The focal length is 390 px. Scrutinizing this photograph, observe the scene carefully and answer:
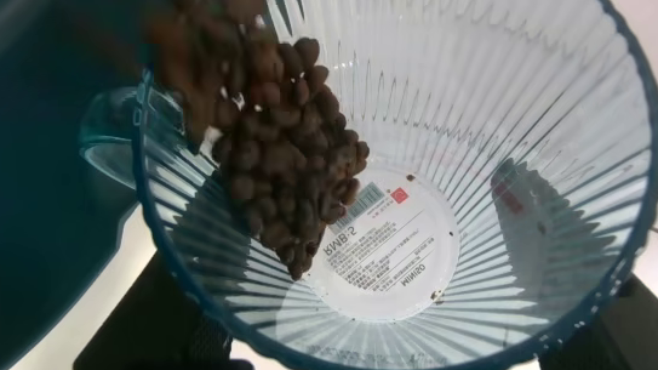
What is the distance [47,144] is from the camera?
14.9 centimetres

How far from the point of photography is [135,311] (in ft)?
0.281

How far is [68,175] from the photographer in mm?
149

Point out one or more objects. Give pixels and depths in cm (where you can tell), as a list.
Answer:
- ribbed pale blue cup [481, 136]
- basin [21, 172]: 14.3 cm

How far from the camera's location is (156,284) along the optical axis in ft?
0.299

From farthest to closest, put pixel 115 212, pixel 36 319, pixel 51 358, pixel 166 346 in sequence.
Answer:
pixel 51 358, pixel 115 212, pixel 36 319, pixel 166 346

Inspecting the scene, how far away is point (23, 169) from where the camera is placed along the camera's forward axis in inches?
5.64

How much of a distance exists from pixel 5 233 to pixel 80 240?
0.070 feet

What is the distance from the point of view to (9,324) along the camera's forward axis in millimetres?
126

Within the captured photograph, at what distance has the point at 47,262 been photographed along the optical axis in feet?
0.450

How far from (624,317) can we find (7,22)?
0.696ft

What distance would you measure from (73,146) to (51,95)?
2.2 centimetres

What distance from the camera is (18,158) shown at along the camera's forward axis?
0.471 ft

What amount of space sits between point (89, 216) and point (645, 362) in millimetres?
168

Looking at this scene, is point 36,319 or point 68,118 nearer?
point 36,319

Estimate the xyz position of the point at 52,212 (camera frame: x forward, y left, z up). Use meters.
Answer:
(0.143, 0.098, -0.010)

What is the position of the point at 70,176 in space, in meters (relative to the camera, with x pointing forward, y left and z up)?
(0.149, 0.096, 0.003)

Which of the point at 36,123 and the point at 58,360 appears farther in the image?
the point at 58,360
